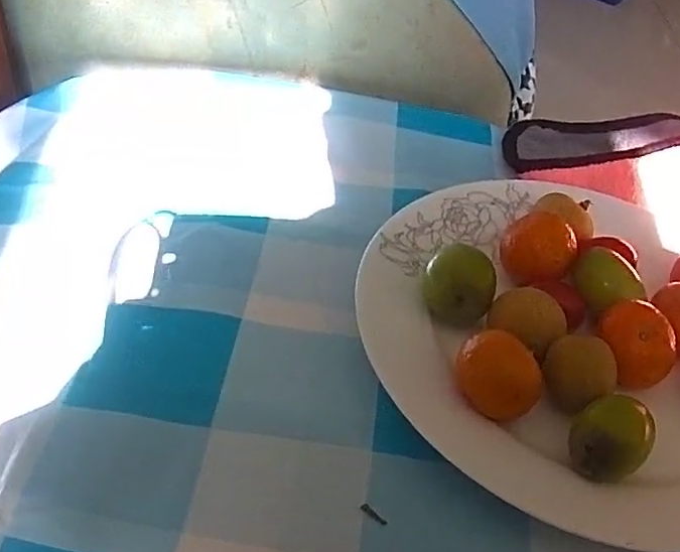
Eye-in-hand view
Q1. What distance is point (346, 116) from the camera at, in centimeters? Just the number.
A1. 42.6

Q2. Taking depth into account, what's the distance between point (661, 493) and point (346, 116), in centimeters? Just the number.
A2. 26.9

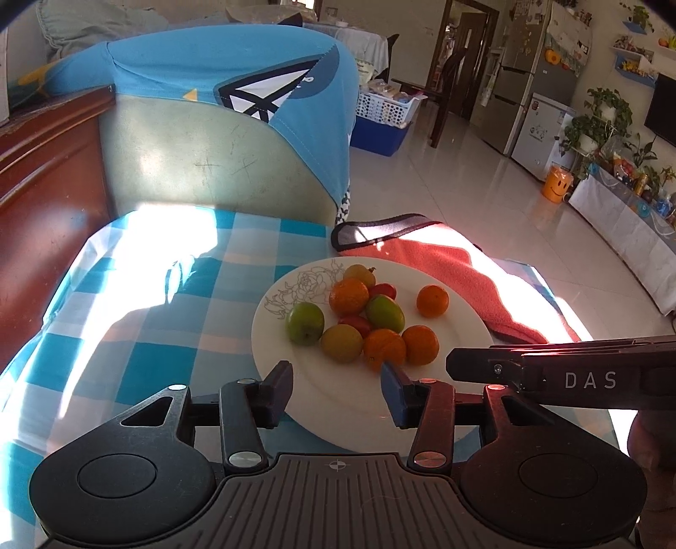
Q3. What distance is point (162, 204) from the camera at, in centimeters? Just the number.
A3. 35.2

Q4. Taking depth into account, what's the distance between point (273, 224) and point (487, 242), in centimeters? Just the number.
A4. 107.2

